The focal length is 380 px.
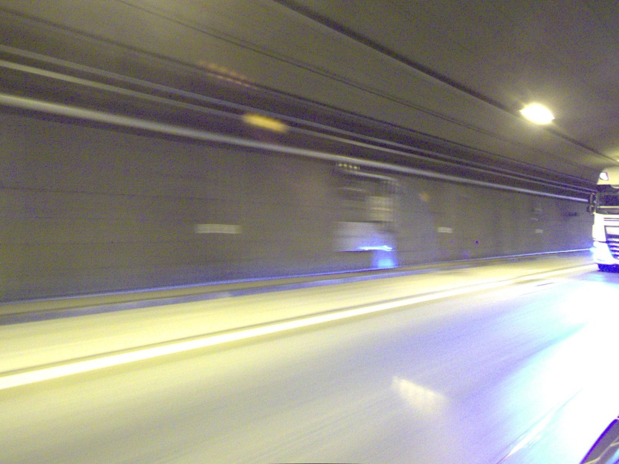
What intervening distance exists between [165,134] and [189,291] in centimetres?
341

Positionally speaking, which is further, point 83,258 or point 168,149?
point 168,149

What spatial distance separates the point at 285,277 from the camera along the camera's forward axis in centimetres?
1051

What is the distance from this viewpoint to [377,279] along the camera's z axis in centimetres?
1106

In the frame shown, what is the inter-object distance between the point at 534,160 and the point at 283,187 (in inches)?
576

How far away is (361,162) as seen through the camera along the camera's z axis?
40.3ft

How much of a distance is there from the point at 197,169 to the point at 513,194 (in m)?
17.2

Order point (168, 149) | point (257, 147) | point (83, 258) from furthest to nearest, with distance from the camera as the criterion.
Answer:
point (257, 147)
point (168, 149)
point (83, 258)

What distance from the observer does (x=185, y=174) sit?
8.91m

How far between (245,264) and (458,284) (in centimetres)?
559

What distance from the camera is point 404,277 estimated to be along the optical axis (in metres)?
11.5

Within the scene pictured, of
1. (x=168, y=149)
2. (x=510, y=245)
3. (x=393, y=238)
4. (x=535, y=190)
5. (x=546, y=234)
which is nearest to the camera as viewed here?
(x=168, y=149)

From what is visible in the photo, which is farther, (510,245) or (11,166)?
(510,245)

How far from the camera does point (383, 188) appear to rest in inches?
526

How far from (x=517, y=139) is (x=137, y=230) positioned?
13.8m

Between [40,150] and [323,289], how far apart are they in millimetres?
6318

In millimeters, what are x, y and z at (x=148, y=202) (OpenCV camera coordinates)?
(-3473, -622, 8362)

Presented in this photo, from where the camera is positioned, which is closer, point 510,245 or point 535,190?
point 510,245

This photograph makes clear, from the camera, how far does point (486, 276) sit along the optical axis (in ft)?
38.7

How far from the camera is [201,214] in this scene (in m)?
9.11

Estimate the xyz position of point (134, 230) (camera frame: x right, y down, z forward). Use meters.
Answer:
(-3.67, -0.03, 8.18)

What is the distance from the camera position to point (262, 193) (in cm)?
1022

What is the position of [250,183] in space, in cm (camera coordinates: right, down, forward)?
(-152, -119, 995)
